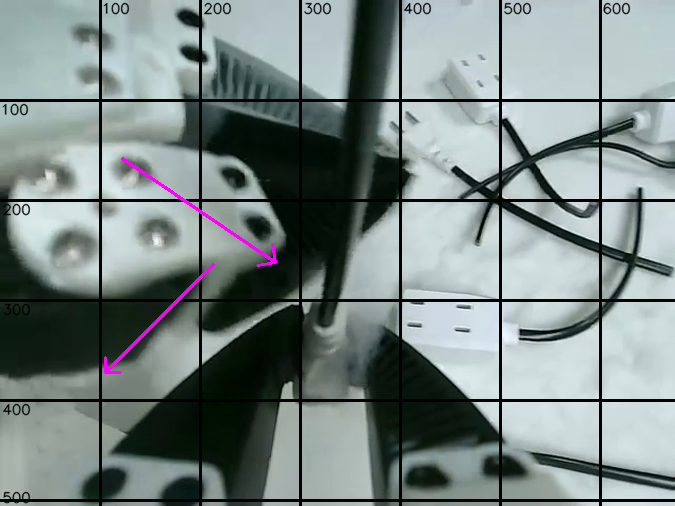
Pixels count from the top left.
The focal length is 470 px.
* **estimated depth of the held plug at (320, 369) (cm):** 13
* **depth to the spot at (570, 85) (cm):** 31
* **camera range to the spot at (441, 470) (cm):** 8
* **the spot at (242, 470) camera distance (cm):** 8
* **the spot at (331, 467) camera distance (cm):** 21
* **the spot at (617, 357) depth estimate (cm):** 22
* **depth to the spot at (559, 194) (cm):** 27
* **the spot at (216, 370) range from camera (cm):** 11
